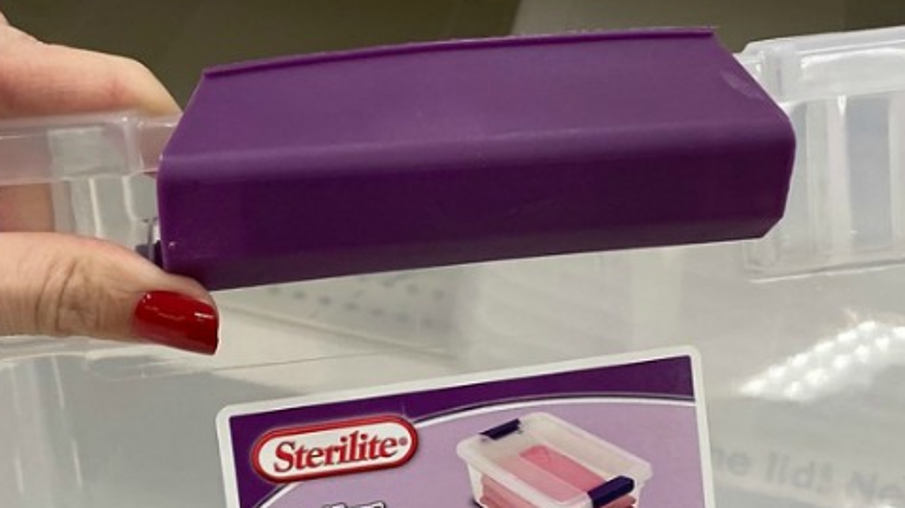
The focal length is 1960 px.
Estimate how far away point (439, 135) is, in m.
0.385
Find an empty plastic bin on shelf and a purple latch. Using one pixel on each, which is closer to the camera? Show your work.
Empty plastic bin on shelf: pixel (339, 484), depth: about 45.2 cm
Purple latch: pixel (467, 155), depth: about 38.4 cm
Compare the depths: 38.4 < 45.2
Closer: purple latch
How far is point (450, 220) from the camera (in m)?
0.393
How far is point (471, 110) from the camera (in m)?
0.390
